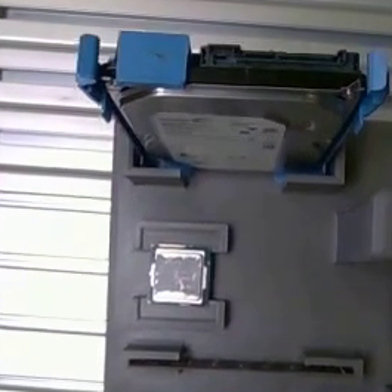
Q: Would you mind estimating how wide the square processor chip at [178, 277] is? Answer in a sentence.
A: In reality, the square processor chip at [178, 277] is 3 cm wide.
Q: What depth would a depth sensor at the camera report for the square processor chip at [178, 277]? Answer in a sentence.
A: The depth of the square processor chip at [178, 277] is 36 cm.
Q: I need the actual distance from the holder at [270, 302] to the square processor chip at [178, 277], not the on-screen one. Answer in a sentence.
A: The actual distance between the holder at [270, 302] and the square processor chip at [178, 277] is close to 6 cm.
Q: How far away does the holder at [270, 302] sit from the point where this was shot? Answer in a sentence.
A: The distance from the camera to the holder at [270, 302] is 37 cm.
